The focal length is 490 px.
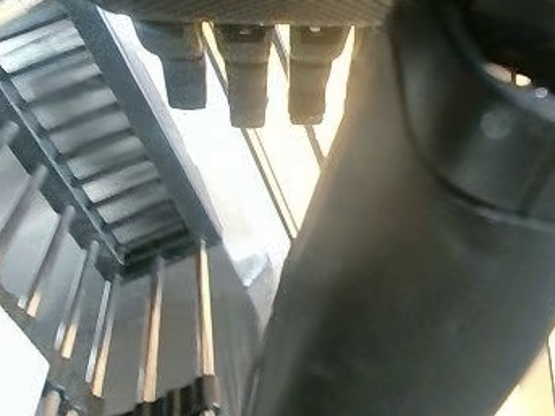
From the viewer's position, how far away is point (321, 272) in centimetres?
6.6

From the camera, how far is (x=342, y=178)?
6.1cm

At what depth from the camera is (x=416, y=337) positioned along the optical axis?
62 millimetres

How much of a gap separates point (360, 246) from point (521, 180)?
2.0 cm

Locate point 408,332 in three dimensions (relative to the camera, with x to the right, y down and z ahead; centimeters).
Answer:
(1.6, 1.5, 6.2)

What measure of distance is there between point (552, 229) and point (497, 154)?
1.1cm

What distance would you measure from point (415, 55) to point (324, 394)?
0.050 metres

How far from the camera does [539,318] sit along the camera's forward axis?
0.059 meters

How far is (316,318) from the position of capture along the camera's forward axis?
6.9 centimetres

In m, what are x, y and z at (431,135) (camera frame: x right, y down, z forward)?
(0.016, -0.008, 0.050)

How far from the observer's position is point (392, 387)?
0.224 feet

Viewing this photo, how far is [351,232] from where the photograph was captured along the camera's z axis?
0.061m

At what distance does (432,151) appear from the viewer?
0.050m

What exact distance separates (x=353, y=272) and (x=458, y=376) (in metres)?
0.020

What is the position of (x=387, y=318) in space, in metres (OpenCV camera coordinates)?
(0.014, 0.014, 0.062)

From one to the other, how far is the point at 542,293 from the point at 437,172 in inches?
0.80

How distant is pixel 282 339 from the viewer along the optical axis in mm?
78
